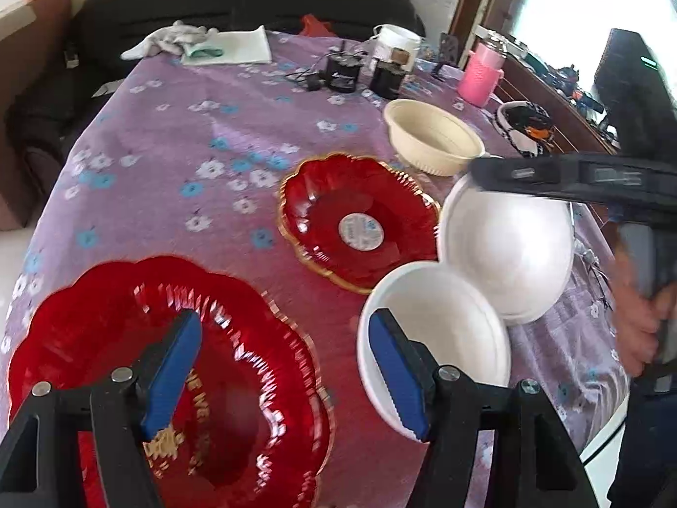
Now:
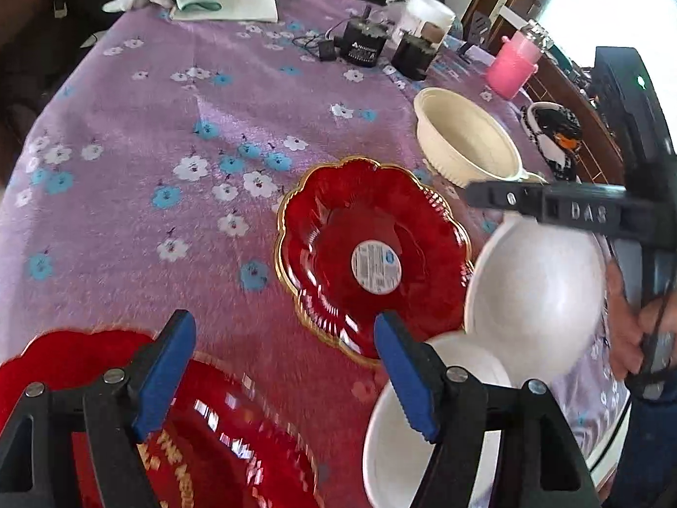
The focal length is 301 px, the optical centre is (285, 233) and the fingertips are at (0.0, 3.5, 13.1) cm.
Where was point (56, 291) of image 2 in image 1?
[101, 254]
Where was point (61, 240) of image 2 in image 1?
[105, 219]
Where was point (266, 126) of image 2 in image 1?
[266, 137]
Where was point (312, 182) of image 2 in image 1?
[302, 171]
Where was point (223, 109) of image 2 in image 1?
[232, 127]
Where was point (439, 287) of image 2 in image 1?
[415, 243]
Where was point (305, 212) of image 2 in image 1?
[299, 193]
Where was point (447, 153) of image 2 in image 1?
[417, 147]
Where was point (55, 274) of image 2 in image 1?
[101, 242]
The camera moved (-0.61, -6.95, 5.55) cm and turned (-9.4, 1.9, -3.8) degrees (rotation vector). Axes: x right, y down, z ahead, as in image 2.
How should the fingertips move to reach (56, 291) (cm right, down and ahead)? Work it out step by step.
Match in image 1: (101, 254)
Lens distortion: too large to triangulate
Depth by eye: about 16.4 cm
Right of the camera: about -16.1 cm
Down from the camera: about 4.1 cm
From the fingertips = (right, down, depth) - fingertips = (-16.1, 4.1, 16.4) - (0.0, 3.5, 13.1) = (-16.1, 0.6, 3.3) cm
Is that point where the fingertips would close? no
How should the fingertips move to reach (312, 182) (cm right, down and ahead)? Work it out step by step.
Match in image 1: (302, 171)
Lens distortion: small
Without the rotation = (302, 171) rotated by (9.4, -1.9, 3.8) degrees = (299, 118)
Shift in y = 118 - 182 = -64 px
Pixels from centre = 118 - 233 = -115 px
Depth = (focal length * move down - pixels from centre * move ahead) / shift = (301 * (-6.95) - (-115) * 5.55) / (-64) = (-2091.95 - (-638.25)) / (-64) = -1453.7 / (-64) = 22.7 cm
Right of the camera = (x - centre x) * depth / focal length = (312 - 285) * 22.7 / 301 = 2.0 cm
Down from the camera = (y - centre y) * depth / focal length = (182 - 233) * 22.7 / 301 = -3.8 cm
From the fingertips = (right, down, depth) - fingertips = (2.0, -3.8, 22.7) - (0.0, 3.5, 13.1) = (2.0, -7.3, 9.6) cm
Is that point where the fingertips would close? no
